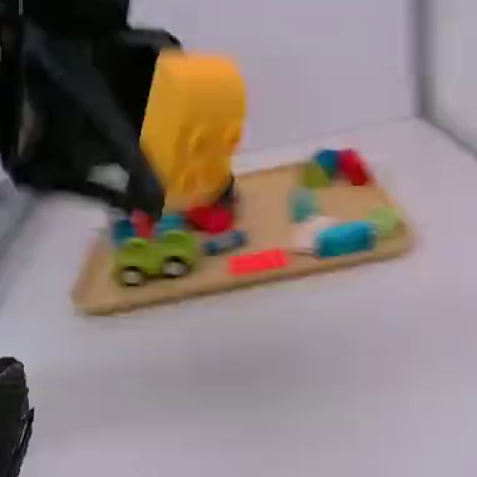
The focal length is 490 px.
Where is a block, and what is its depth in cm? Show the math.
Location: (193, 119)
Opposite edges: (176, 209), (207, 55)
Span in pixels = √((207 - 176)² + (209 - 55)²) = 157 px
True span ≈ 5.8 cm
Depth = focal length × true span / span in pixels = 490 × 5.8 / 157 = 18.1 cm
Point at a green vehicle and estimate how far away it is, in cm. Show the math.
Location: (168, 255)
Opposite edges: (115, 266), (199, 248)
Span in pixels = √((199 - 115)² + (266 - 248)²) = 86 px
True span ≈ 9.4 cm
Depth = focal length × true span / span in pixels = 490 × 9.4 / 86 = 53.6 cm
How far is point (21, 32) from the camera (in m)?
0.197
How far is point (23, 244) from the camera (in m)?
0.700
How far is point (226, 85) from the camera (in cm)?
17.7
